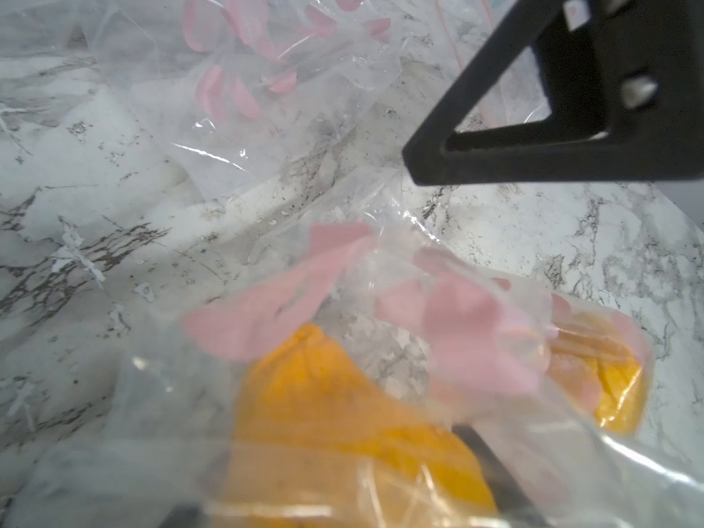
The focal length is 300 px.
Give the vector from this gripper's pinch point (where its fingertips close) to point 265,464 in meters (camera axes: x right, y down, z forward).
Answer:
(-0.027, 0.013, 0.006)

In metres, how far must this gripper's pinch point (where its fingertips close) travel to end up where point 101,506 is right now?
0.089

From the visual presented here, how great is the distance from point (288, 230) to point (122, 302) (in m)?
0.086

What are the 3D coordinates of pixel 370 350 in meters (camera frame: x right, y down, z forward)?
(0.010, 0.044, 0.161)

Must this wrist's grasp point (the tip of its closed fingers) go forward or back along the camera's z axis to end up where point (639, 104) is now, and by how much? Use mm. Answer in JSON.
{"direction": "back", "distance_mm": 32}

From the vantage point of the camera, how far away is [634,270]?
11.99 inches

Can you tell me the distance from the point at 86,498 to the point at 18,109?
176 millimetres

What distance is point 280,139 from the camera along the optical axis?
8.04 inches

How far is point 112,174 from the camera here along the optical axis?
0.151 meters

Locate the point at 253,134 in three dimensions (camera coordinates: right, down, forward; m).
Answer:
(-0.066, -0.081, 0.197)

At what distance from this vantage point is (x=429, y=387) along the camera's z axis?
6.45 inches

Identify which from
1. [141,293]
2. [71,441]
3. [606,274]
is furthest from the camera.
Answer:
[606,274]

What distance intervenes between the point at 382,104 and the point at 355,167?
0.087m

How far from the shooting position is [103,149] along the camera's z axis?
0.155 metres

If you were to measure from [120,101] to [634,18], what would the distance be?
225mm

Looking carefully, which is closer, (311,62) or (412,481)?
(412,481)

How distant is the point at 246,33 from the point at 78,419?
26.6 cm

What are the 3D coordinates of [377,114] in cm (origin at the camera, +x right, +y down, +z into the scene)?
(2.2, -12.1, 25.9)

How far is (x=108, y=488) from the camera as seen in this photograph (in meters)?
0.101

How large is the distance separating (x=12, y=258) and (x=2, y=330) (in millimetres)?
30

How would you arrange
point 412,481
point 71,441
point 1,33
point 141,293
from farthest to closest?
1. point 1,33
2. point 141,293
3. point 71,441
4. point 412,481

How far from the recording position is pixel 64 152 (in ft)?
0.481

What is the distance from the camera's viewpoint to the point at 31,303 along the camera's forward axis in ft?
0.379

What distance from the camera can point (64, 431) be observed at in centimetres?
10.3

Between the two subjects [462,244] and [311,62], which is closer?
[462,244]

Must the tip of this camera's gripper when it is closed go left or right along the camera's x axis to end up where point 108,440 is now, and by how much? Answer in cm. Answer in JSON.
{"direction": "left", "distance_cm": 8.8}

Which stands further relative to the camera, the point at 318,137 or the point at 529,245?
the point at 529,245
